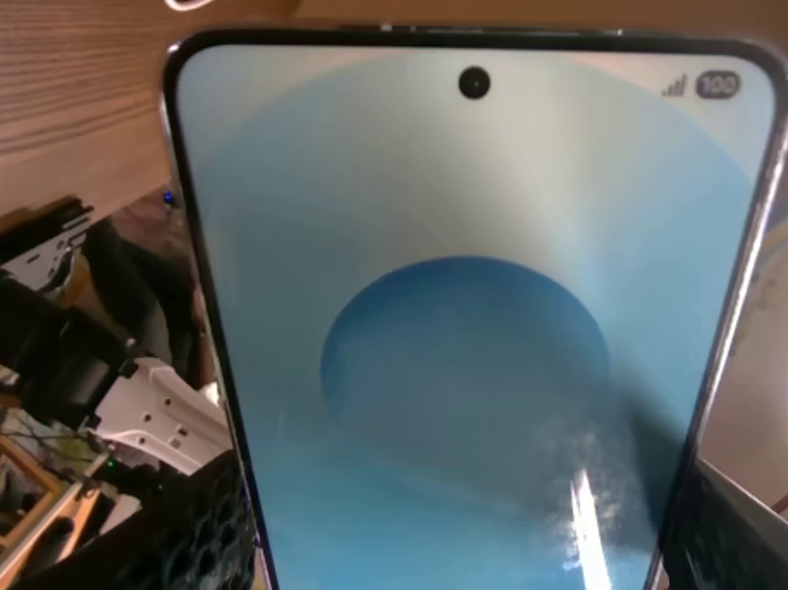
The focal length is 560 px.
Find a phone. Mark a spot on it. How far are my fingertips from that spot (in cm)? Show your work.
Where the fingertips would meet: pixel (456, 479), depth ~ 9.5 cm
Phone: pixel (479, 196), depth ~ 6.8 cm
Ahead = object depth - fingertip depth = 6.8 - 9.5 = -2.7 cm
Right of the fingertips ~ 0.3 cm
Down from the fingertips ~ -4.4 cm
Total distance = sqrt(ahead**2 + right**2 + down**2) = sqrt((-2.7)**2 + 0.3**2 + (-4.4)**2) = 5.2 cm
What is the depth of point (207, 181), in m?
0.067
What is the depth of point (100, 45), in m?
0.447
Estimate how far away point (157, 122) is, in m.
0.625
